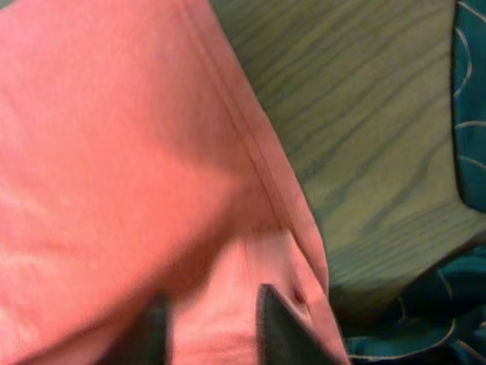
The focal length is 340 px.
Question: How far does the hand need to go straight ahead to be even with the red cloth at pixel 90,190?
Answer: 116 millimetres more.

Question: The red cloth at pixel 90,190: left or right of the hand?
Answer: Should be left.

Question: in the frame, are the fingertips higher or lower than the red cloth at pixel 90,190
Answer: The fingertips are lower in the frame.

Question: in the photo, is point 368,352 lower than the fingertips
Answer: Yes.

